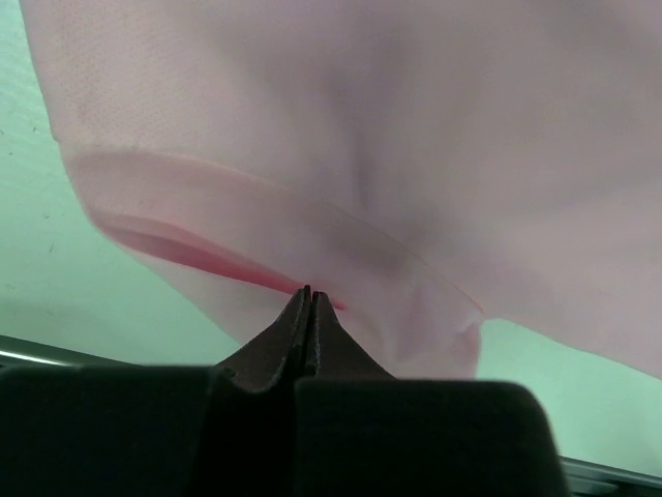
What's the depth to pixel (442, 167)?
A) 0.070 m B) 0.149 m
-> B
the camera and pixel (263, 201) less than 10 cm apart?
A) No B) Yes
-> A
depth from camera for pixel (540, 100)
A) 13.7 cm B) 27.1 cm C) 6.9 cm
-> A
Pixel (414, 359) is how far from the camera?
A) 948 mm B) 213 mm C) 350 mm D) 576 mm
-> B
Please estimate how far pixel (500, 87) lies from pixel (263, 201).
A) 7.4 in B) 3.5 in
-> B
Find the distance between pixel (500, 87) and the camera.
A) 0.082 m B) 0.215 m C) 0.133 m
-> C
